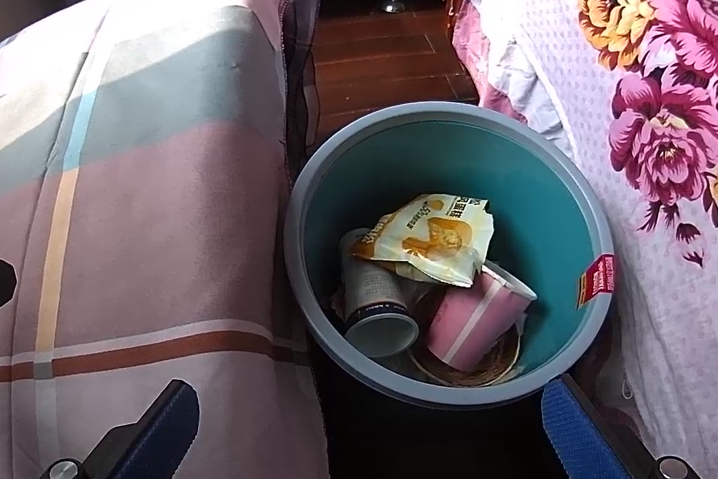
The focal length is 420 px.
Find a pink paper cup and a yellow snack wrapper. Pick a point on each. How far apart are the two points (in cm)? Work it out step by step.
Pink paper cup: at (473, 319), depth ~ 32.7 cm
Yellow snack wrapper: at (429, 234), depth ~ 35.1 cm
Offset in the image plane ~ 7.7 cm
Depth offset = 35.1 - 32.7 = 2.4 cm
Straight-line distance = sqrt(offset in the image plane**2 + depth offset**2) = sqrt(7.7**2 + 2.4**2) = 8.1 cm
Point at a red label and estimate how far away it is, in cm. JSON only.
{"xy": [598, 278], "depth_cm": 26.7}
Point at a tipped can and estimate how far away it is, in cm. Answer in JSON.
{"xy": [377, 303], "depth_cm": 31.9}
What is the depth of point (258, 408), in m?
0.196
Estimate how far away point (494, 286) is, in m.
0.318
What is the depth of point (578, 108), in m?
0.370
